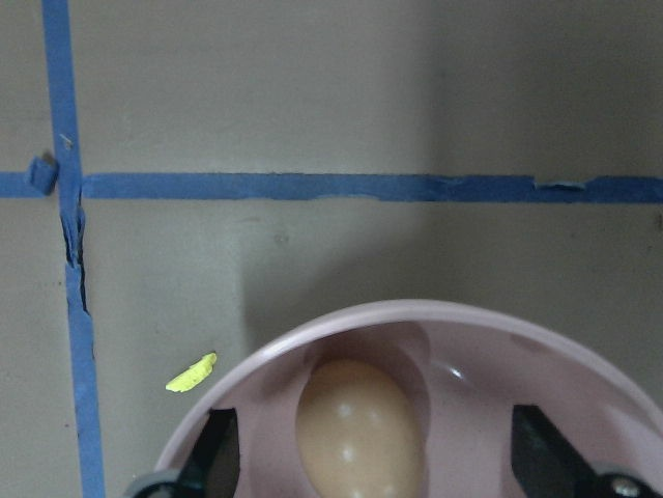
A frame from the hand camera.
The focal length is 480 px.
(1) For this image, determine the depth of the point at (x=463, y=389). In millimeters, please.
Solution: 182mm
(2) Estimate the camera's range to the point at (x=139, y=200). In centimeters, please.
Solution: 18.5cm
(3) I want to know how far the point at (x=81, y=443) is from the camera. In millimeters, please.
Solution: 202mm
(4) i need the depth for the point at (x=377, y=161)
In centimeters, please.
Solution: 17.9cm
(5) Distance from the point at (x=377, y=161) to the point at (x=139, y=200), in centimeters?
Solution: 9.2cm
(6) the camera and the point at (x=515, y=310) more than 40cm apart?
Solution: no
